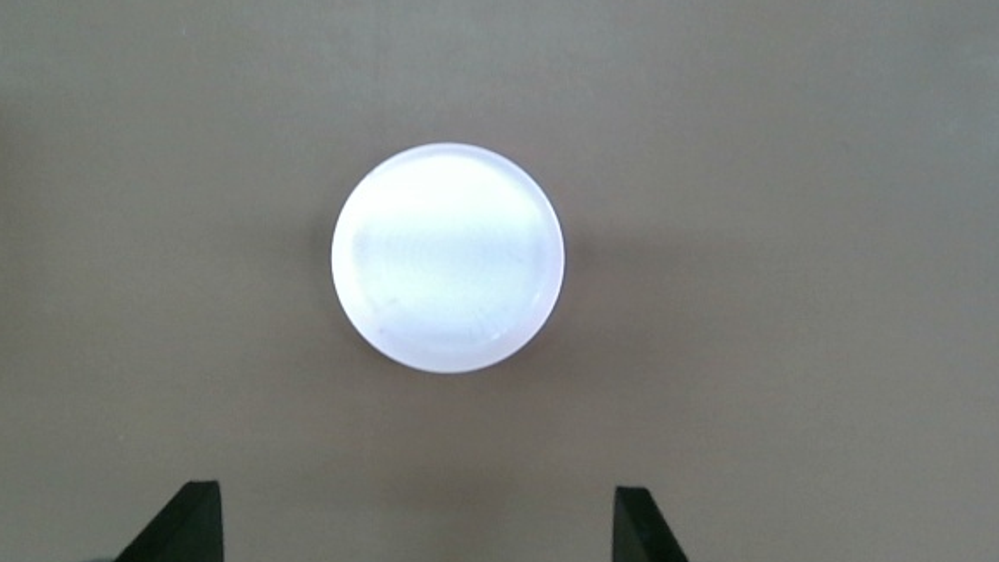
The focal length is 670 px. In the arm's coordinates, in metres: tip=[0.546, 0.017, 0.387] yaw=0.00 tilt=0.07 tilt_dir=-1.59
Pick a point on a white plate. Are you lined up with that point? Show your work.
White plate: at (446, 239)
Spot straight below the gripper: (450, 245)
Error right in the picture ≈ -0.002 m
Error up in the picture ≈ 0.005 m
Picture right, in the arm's axes = (cos(yaw), sin(yaw)) = (cos(0.00), sin(0.00)) = (1.000, 0.000)
Picture up, in the arm's axes = (-sin(yaw), cos(yaw)) = (0.000, 1.000)
Move = error right · picture right + error up · picture up = -0.002 · (1.000, 0.000) + 0.005 · (0.000, 1.000) = (-0.002, 0.005) m
Target = tip + move = (0.546, 0.017) + (-0.002, 0.005) = (0.544, 0.022) m
Length of the move = √((-0.002)² + 0.005²) = 0.005 m
Lined up (within 0.02 m)? 0.005 < 0.02, so yes
